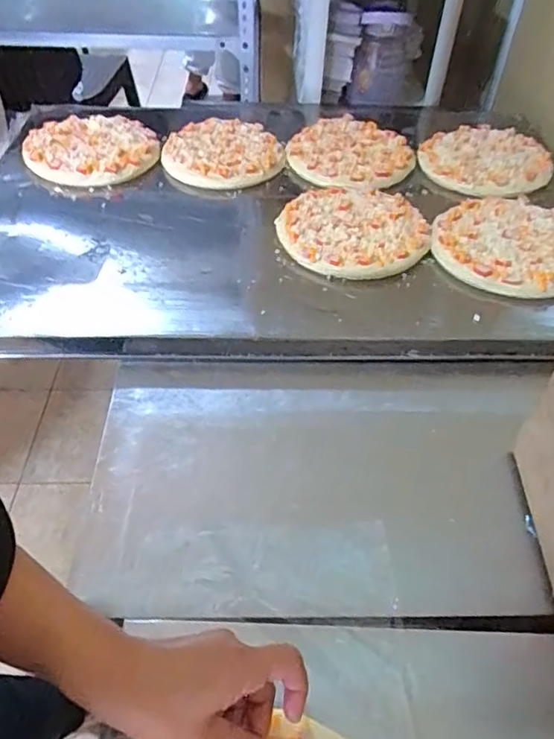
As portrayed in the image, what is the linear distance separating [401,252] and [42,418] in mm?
1174

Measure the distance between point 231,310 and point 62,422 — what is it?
3.119ft

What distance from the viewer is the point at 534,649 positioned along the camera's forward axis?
44.8cm

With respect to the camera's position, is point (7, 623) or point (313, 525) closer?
point (7, 623)

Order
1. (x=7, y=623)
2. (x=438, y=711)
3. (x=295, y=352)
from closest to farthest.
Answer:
1. (x=7, y=623)
2. (x=438, y=711)
3. (x=295, y=352)

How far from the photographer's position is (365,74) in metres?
1.130

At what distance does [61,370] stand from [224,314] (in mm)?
979

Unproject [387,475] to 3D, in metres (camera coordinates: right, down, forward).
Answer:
(0.107, 0.103, 0.546)

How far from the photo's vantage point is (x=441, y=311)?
2.246ft

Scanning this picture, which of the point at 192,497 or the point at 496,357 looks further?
the point at 496,357

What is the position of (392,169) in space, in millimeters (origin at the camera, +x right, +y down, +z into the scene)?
(179, -311, 875)

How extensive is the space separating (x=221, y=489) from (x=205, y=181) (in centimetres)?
51.8

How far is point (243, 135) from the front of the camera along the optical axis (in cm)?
92.3

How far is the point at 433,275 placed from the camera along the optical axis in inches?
29.13

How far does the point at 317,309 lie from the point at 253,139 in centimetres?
39.4

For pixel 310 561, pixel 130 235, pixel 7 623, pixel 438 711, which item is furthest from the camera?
pixel 130 235

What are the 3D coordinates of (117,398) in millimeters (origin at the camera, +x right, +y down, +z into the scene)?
(-175, 31, 615)

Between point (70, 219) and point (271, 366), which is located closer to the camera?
point (271, 366)

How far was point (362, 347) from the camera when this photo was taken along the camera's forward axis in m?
0.642

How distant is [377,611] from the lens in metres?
0.465

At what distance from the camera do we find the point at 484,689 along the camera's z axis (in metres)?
0.434

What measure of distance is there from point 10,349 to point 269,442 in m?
0.313

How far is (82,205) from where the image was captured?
2.694ft
